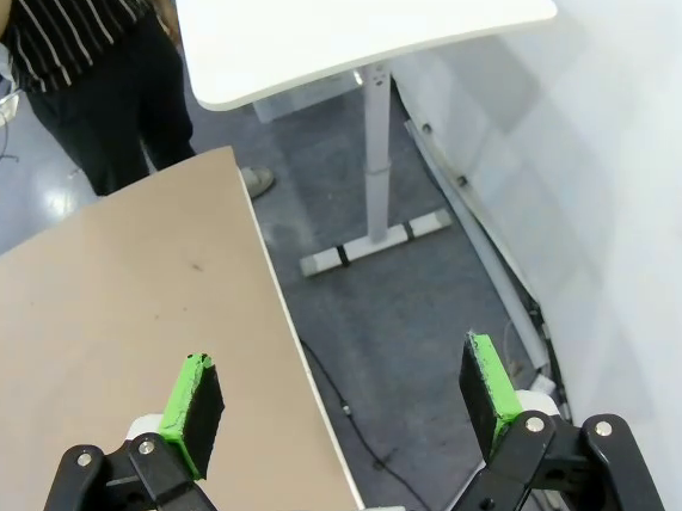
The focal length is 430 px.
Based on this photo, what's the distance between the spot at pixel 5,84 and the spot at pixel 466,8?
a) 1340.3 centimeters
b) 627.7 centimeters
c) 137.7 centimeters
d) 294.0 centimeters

d

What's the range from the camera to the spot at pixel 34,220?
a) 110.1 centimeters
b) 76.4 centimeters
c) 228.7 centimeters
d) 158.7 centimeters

d

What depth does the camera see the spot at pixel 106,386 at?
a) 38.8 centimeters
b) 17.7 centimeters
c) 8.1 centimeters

a

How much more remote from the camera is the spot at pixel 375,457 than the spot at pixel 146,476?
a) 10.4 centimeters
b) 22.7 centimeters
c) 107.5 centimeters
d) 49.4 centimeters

c

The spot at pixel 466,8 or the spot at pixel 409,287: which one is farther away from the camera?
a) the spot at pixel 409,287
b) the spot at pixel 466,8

a

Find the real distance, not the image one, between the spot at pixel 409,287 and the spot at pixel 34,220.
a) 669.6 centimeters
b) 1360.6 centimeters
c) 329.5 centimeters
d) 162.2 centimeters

d

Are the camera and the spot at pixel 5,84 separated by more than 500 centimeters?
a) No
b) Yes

a

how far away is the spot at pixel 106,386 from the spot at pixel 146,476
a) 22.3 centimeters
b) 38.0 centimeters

b

